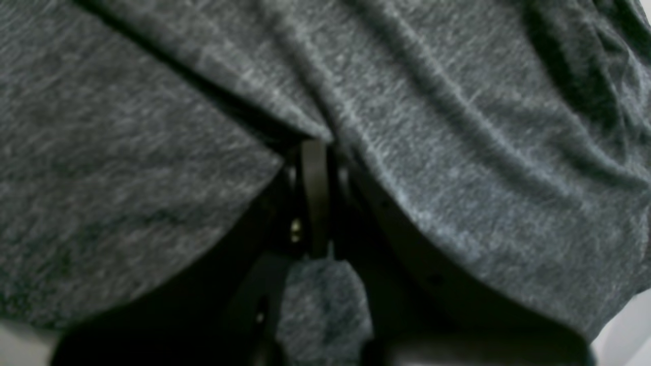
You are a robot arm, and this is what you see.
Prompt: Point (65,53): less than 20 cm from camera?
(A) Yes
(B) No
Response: A

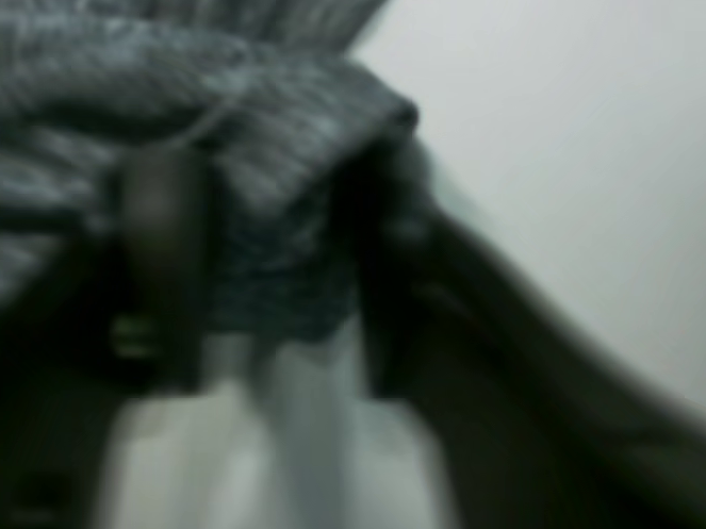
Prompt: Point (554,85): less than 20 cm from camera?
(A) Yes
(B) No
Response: A

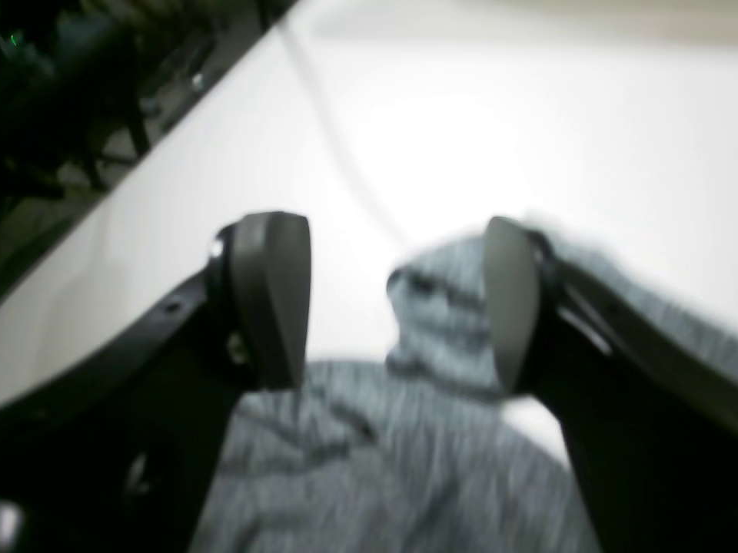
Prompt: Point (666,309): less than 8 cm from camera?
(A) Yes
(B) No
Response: B

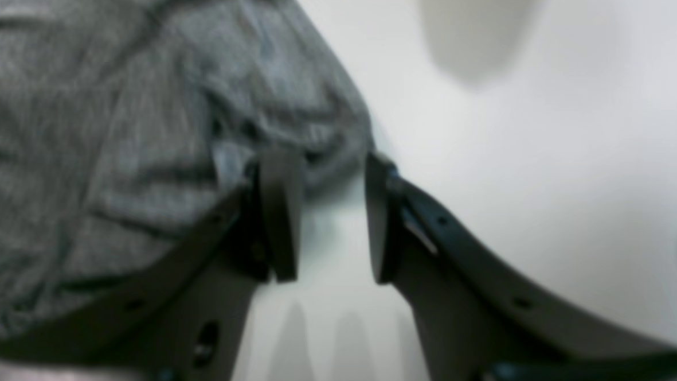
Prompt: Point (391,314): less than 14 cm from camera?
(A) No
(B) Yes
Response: A

